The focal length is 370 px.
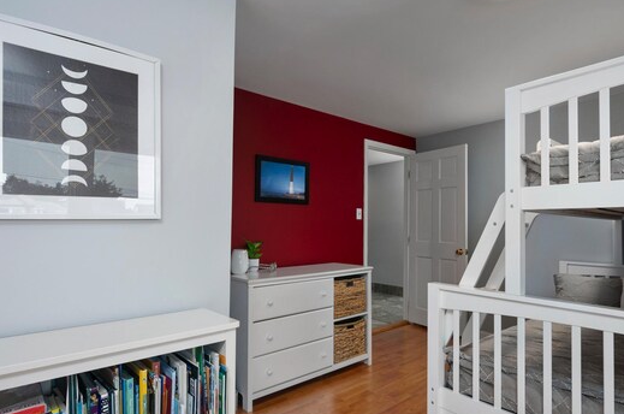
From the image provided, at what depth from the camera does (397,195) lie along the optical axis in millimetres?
6241

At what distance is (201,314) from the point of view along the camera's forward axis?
1.57 m

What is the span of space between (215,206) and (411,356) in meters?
2.37

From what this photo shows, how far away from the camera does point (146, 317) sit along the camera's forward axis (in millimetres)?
1555

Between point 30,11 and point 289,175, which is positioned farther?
point 289,175

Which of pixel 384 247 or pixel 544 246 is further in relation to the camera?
pixel 384 247

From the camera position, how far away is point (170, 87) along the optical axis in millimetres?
1676

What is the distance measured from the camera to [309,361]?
8.70 feet

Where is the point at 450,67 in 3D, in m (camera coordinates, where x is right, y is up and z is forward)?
(0.97, 0.96, 2.54)

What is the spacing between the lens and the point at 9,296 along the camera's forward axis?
1.32 m

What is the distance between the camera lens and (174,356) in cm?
145

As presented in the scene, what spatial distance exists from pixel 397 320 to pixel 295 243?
76.6 inches

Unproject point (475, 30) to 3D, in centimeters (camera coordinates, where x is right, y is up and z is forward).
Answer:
(93, 99, 206)

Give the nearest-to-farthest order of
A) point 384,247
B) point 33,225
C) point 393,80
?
1. point 33,225
2. point 393,80
3. point 384,247

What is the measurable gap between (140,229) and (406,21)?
66.4 inches

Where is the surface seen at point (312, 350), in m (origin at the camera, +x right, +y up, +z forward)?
(0.00, -1.06, 2.67)

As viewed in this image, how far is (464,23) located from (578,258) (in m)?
2.25

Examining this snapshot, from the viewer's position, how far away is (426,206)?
4.18 m

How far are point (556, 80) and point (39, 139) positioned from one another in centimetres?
193

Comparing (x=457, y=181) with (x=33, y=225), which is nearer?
(x=33, y=225)

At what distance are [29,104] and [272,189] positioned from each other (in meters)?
1.93

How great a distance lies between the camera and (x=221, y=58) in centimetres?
183

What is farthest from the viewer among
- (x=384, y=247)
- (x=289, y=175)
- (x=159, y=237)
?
(x=384, y=247)
